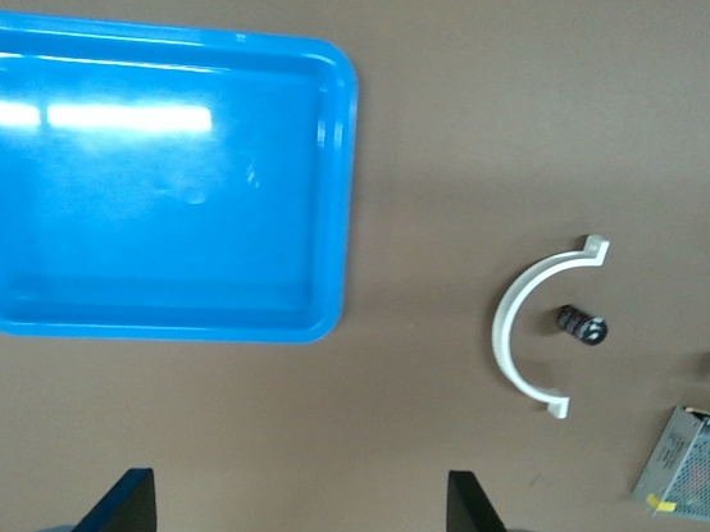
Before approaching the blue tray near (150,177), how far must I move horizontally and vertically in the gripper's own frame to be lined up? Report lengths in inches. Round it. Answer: In the gripper frame, pointing the fingers straight at the blue tray near (150,177) calls for a shift of 6 inches to the left and 6 inches up.
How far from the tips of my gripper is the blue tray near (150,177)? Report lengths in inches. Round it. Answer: The fingertips are 15 inches from the blue tray near (150,177).
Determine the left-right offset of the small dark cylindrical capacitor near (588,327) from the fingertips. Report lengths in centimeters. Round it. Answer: Looks like 26 centimeters to the right.
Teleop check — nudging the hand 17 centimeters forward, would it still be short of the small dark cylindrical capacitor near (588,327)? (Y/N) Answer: Y.
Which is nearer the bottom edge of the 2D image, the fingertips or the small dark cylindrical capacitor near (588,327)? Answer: The fingertips are closer to the bottom edge than the small dark cylindrical capacitor near (588,327).
